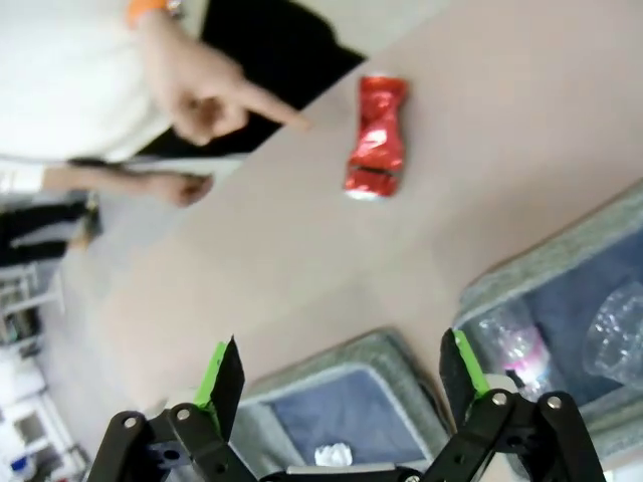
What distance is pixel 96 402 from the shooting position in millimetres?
2974

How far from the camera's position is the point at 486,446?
7.6cm

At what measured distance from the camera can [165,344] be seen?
26.10 inches

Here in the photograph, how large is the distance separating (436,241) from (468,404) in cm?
29.1

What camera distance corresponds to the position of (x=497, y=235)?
34.1 cm

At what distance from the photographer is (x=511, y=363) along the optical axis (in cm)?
29.2

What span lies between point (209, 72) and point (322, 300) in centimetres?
29.5

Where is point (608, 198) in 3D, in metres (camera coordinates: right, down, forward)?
(0.281, -0.052, 0.275)

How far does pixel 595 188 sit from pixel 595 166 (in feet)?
0.071

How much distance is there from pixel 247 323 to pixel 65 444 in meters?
5.393

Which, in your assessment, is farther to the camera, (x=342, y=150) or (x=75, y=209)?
(x=75, y=209)

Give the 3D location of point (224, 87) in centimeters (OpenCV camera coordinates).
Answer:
(-8.3, -14.6, 29.8)

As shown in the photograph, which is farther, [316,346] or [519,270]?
[316,346]

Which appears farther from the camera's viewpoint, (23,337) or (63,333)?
(23,337)

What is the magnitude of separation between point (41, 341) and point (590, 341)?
524.4 centimetres

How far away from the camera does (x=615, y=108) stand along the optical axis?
252 mm

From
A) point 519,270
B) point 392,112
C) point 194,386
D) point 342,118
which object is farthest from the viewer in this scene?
point 194,386

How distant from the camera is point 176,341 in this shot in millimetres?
639

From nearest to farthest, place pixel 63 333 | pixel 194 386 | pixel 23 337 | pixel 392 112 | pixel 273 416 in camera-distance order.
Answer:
pixel 392 112
pixel 273 416
pixel 194 386
pixel 63 333
pixel 23 337

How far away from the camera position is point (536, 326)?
1.062ft

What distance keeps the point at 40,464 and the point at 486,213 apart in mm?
5704

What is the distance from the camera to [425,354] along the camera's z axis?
40.4cm

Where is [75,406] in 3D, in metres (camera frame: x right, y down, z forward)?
(-2.887, 1.833, 3.428)
